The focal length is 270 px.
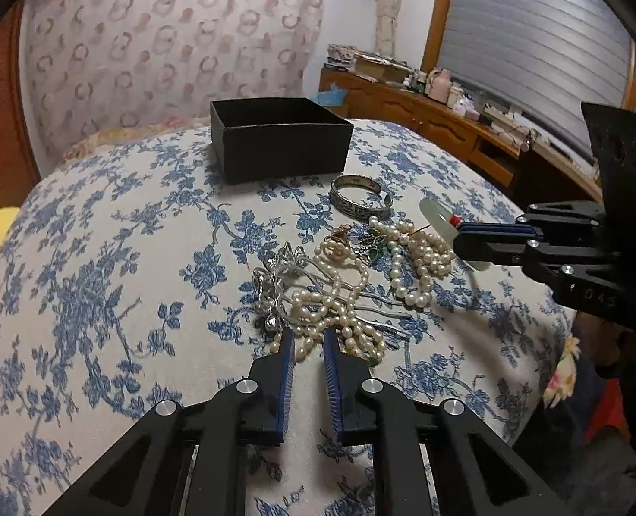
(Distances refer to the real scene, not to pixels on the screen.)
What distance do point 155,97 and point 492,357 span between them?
221.1 centimetres

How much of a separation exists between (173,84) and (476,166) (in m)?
2.054

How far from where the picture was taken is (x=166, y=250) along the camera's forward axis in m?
0.167

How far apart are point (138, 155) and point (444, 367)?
0.393 metres

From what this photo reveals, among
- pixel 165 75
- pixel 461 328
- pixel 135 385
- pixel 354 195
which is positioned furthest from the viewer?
pixel 165 75

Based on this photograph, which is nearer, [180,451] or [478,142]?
[180,451]

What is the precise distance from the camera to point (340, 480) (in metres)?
0.087

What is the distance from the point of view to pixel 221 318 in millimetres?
139

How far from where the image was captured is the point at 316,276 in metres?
0.172

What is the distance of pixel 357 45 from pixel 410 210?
7.987ft

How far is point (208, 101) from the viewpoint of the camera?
167.2 cm

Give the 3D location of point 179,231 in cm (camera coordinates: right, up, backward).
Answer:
(-10.5, 2.1, -18.2)

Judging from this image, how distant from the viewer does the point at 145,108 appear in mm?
1423

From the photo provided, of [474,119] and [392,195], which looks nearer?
[392,195]

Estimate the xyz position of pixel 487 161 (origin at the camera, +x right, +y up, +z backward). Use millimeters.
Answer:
(847, 488, -1069)

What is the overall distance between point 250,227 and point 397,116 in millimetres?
1648

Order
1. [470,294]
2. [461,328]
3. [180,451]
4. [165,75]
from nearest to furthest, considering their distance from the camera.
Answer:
[180,451]
[461,328]
[470,294]
[165,75]

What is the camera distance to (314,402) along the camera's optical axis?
11.5 centimetres

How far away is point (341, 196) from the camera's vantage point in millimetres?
224

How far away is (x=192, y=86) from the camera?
1.520m

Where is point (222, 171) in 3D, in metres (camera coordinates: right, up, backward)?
(-0.095, 0.088, -0.246)

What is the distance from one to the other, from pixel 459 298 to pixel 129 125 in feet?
7.281
